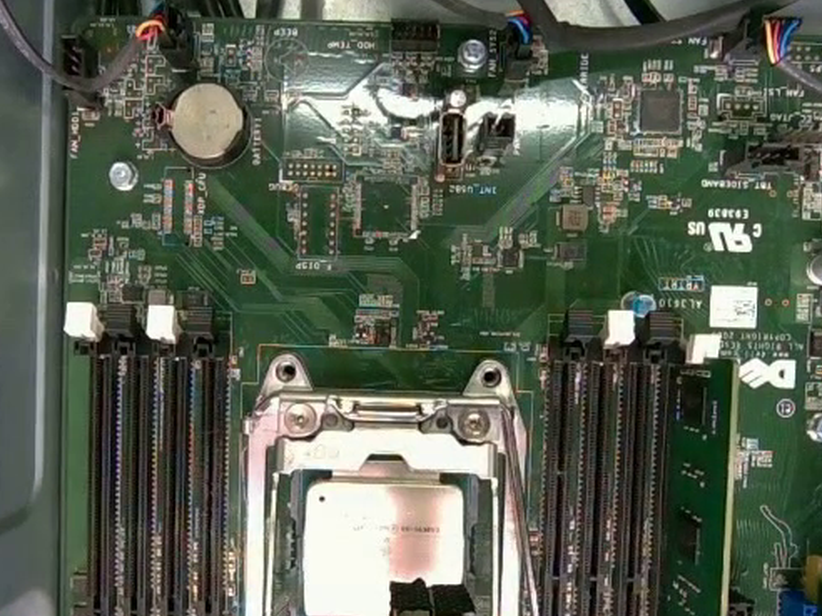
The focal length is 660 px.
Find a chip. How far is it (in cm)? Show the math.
Position in the image: (659, 106)
Endpoints: (659, 90), (659, 132)
Apparent size = 132 - 90 = 42 px
True size ~ 1.1 cm
Distance = focal length * true size / apparent size = 660 * 1.1 / 42 = 17.3 cm
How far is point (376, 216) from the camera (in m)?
0.18
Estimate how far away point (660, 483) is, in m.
0.18
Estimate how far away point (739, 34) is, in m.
0.17
